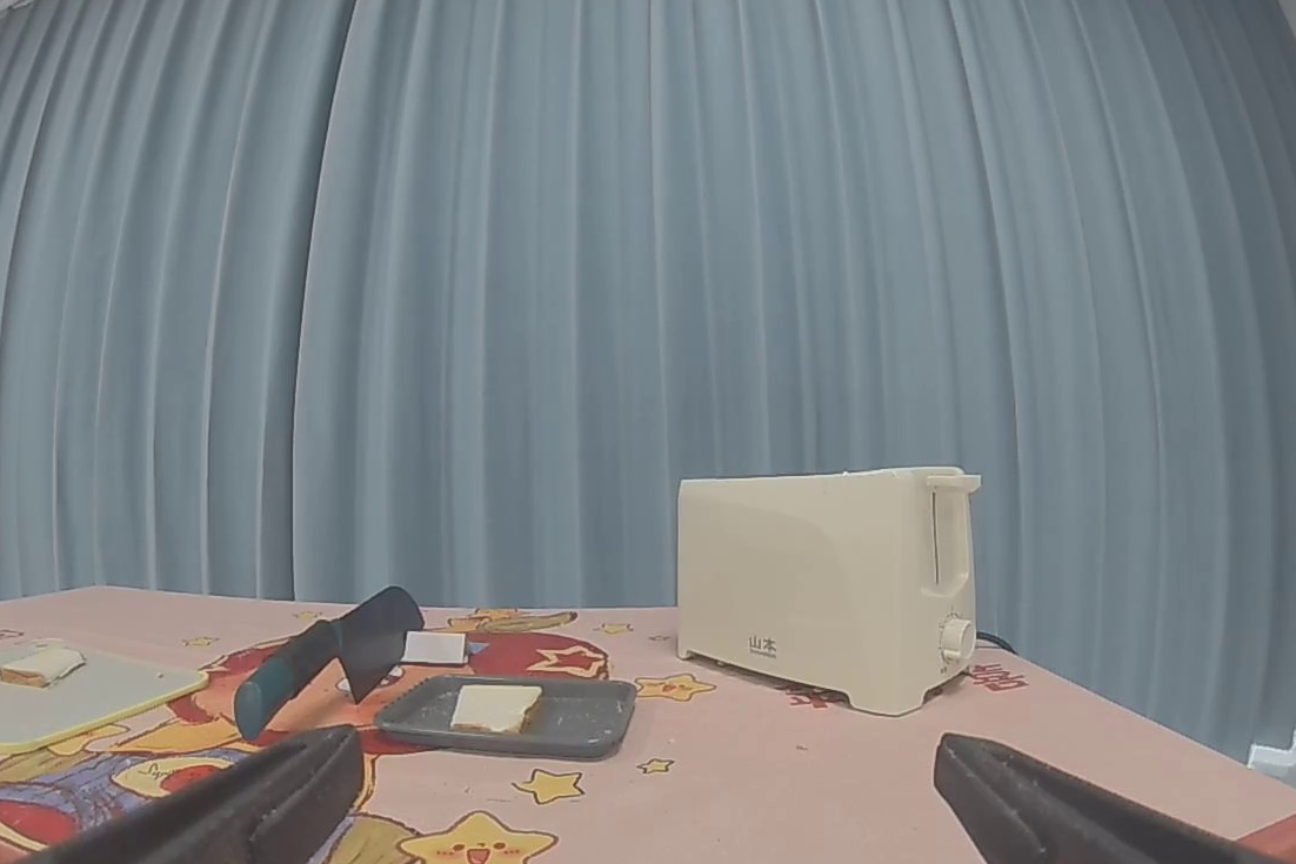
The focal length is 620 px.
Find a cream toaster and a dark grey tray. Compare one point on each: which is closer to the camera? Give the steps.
Cream toaster: pixel (828, 582), depth ≈ 40.2 cm
Dark grey tray: pixel (572, 725), depth ≈ 36.4 cm
Comparison: 36.4 < 40.2
Closer: dark grey tray
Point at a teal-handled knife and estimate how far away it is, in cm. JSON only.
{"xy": [321, 661], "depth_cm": 35.6}
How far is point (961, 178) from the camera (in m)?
1.298
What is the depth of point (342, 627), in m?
0.395
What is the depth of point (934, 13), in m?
1.325
